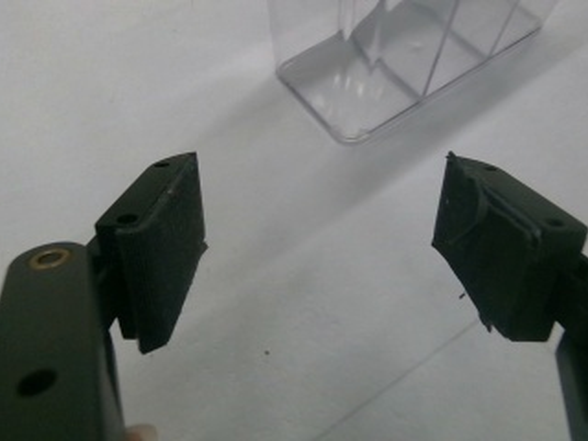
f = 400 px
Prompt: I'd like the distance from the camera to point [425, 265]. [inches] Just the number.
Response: 5.7

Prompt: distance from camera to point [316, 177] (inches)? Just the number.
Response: 6.5

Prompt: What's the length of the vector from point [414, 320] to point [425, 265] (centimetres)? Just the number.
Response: 2.1

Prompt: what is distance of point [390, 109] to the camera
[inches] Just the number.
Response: 7.0

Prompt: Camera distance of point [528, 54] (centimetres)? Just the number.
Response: 18.7

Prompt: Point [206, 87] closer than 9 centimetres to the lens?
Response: no

